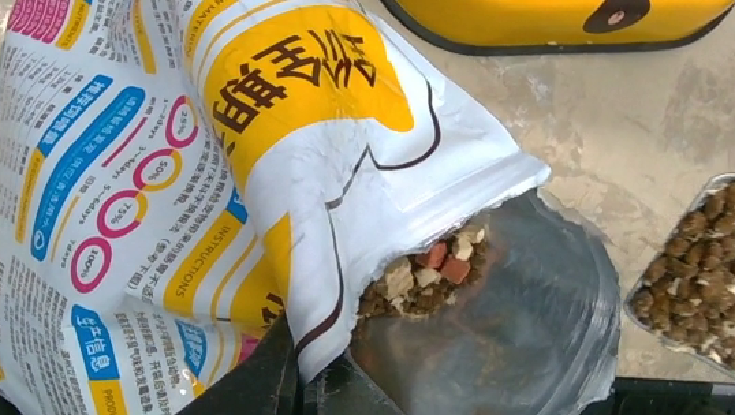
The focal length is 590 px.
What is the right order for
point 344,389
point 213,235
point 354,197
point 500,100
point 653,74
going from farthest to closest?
point 653,74 → point 500,100 → point 213,235 → point 354,197 → point 344,389

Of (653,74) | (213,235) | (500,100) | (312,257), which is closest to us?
(312,257)

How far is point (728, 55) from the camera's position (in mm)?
551

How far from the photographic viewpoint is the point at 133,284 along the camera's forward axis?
17.7 cm

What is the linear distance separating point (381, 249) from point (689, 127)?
20.00 inches

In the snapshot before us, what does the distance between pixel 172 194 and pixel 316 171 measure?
0.07 meters

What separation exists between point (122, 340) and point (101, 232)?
0.121 feet

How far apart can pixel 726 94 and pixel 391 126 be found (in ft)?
1.70

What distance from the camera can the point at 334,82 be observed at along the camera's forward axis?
15.5 centimetres

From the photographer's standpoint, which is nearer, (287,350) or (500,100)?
(287,350)

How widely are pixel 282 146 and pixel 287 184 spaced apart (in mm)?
11

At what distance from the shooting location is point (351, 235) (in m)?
0.13

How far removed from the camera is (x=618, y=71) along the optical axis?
19.98 inches

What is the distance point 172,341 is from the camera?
0.17 meters

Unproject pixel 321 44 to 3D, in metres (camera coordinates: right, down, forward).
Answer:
(-0.013, -0.044, 0.159)

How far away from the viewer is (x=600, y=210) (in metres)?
0.53

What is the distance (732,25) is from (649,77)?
0.10m

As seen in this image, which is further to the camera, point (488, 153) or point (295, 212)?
point (488, 153)

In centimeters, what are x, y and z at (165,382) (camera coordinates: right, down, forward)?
(-6.0, 5.2, 17.1)

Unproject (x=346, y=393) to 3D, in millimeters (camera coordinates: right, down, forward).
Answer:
(-3, 29, 90)

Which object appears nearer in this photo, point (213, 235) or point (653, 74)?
point (213, 235)

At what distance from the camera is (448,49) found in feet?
1.45

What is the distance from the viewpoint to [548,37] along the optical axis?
45.7cm
